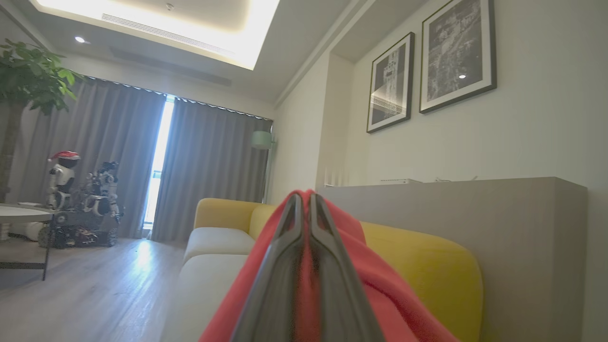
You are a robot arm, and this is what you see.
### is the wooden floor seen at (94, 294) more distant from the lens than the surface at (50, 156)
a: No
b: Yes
a

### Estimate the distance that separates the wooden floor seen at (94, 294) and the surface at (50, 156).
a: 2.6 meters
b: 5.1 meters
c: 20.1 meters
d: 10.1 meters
a

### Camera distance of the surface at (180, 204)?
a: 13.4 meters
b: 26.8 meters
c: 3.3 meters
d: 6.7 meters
c

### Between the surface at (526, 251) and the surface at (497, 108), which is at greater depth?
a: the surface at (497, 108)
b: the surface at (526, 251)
a

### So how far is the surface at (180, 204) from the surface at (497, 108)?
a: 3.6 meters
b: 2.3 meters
a

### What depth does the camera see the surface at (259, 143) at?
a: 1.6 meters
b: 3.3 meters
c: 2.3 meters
b

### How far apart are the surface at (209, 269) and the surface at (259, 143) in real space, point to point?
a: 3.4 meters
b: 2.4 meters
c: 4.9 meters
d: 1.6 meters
b

